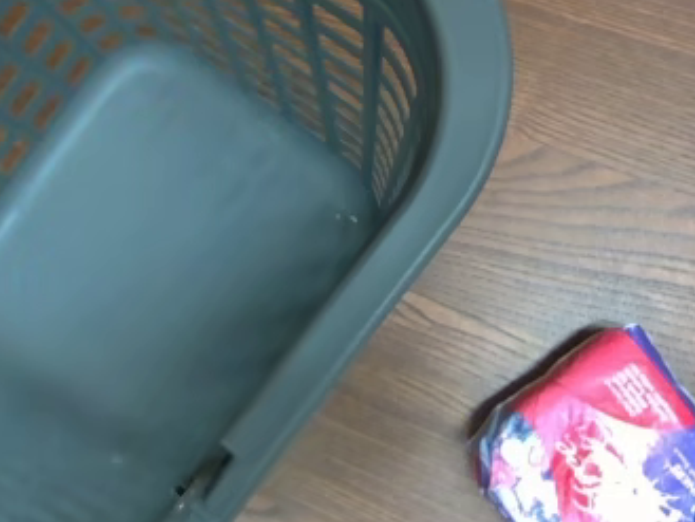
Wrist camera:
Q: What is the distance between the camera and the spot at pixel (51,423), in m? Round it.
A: 0.45 m
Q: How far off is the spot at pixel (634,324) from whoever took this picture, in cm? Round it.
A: 40 cm
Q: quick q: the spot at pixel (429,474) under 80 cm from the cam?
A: yes
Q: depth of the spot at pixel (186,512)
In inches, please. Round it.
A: 7 in
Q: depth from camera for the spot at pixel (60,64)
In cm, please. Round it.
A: 43 cm
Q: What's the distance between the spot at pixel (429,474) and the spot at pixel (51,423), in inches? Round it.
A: 10 in
